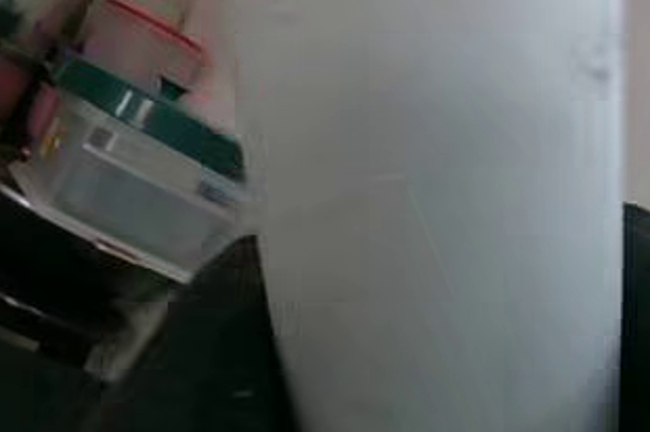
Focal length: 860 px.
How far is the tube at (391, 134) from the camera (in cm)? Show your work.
True span ≈ 2.9 cm
Edge pixels: (244, 134), (621, 134)
Apparent span = 621 − 244 = 377 px
Depth = focal length × true span ÷ apparent span = 860 × 2.9 ÷ 377 = 6.6 cm
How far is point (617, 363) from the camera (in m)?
0.072
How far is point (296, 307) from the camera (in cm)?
7.0
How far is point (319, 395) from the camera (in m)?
0.071
